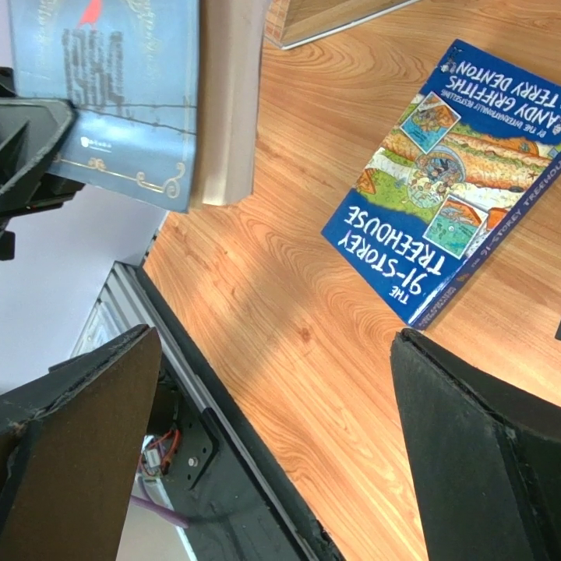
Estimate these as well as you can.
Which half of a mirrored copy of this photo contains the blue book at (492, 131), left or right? Left
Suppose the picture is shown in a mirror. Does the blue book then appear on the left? Yes
